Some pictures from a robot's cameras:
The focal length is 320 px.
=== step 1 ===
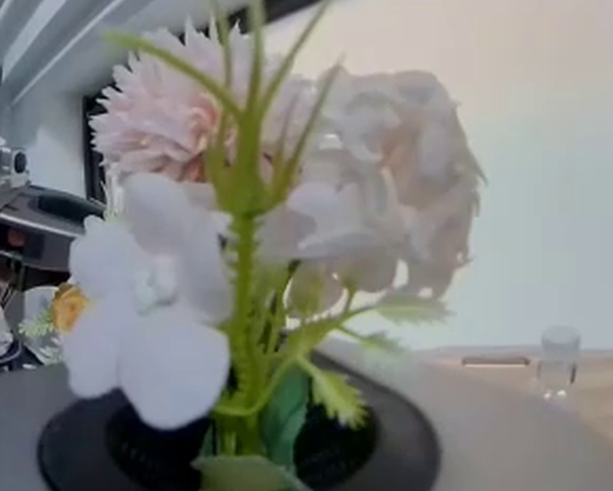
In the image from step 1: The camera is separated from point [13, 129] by 60.6 inches.
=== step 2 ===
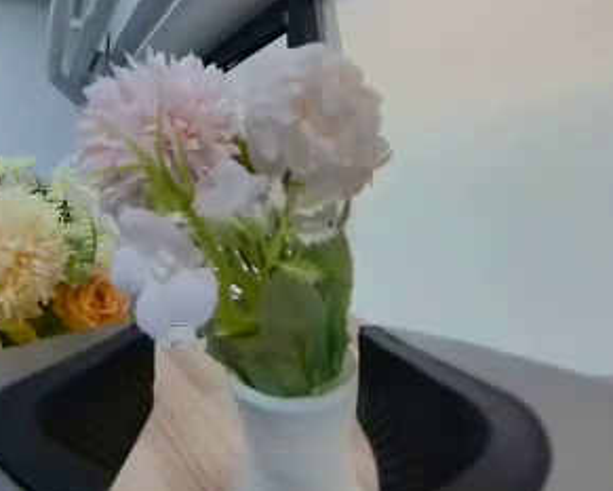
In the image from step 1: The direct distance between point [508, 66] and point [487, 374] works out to 30.2 inches.
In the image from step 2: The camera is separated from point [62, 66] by 67.0 inches.
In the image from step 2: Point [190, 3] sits 39.1 inches from the camera.
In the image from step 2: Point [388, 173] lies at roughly 38.2 inches from the camera.
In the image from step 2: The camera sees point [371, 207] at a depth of 40.8 inches.
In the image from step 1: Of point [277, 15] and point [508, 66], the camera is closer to point [508, 66].
